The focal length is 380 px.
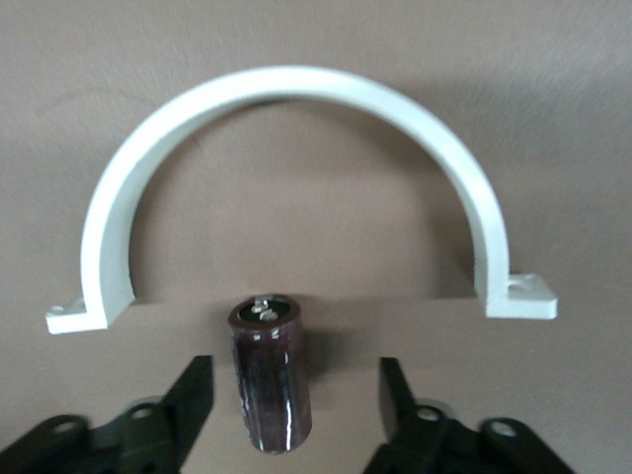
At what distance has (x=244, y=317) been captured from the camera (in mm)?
153

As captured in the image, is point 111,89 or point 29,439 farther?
point 111,89

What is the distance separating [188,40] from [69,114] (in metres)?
0.056

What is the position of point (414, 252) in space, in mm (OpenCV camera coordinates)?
(40, 5, 161)

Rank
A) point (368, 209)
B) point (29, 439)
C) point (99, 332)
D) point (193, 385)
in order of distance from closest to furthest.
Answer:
point (29, 439)
point (193, 385)
point (368, 209)
point (99, 332)

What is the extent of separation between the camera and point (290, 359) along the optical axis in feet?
0.491

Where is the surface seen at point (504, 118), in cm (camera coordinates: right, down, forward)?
(7.0, -4.7, 14.4)

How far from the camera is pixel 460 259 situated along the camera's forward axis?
0.529 ft

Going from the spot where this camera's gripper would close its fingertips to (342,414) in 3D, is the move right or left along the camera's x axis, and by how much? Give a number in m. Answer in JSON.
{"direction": "right", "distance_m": 0.022}

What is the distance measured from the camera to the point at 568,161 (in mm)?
148

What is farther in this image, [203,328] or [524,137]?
[203,328]

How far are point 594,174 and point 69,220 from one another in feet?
0.708

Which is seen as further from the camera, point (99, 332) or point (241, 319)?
point (99, 332)

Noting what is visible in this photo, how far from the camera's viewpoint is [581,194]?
15.1cm

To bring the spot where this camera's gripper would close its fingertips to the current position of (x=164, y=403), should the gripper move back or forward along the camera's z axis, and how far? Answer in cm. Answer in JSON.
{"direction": "back", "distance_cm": 4.5}

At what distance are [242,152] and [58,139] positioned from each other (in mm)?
74

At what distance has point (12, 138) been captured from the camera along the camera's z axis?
152 mm

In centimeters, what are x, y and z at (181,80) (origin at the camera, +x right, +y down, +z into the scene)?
(-5.2, -6.1, 14.4)

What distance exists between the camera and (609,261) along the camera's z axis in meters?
0.159

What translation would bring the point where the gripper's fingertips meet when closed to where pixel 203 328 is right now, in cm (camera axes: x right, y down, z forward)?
(-4.3, -2.2, 1.1)

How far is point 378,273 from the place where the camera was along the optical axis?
0.164 m

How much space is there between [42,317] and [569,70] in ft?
0.800

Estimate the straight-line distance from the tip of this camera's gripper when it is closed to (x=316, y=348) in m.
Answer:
0.020

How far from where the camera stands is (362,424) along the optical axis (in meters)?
0.189

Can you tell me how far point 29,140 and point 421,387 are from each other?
0.657 ft

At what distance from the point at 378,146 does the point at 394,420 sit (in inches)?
3.85

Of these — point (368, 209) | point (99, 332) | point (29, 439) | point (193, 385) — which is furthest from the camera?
point (99, 332)
